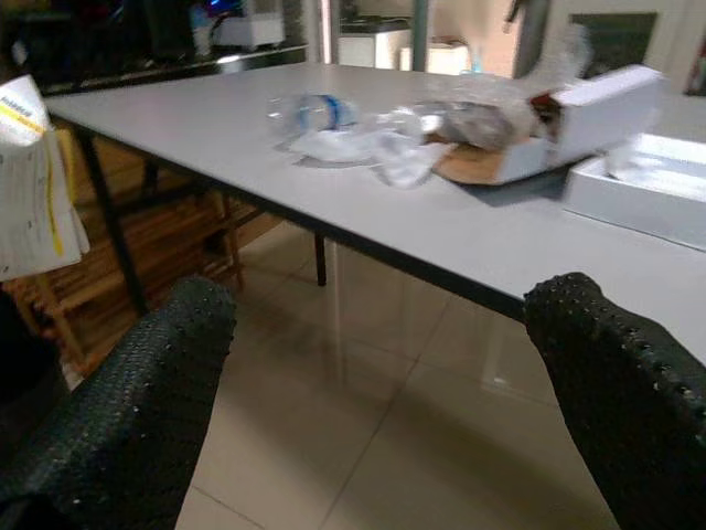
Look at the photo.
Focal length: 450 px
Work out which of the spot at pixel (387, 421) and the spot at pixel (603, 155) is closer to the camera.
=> spot at pixel (603, 155)
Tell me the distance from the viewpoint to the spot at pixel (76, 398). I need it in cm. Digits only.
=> 6.1
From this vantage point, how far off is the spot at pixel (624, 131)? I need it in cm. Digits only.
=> 38.2
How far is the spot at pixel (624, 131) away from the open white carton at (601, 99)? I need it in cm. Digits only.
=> 5.4
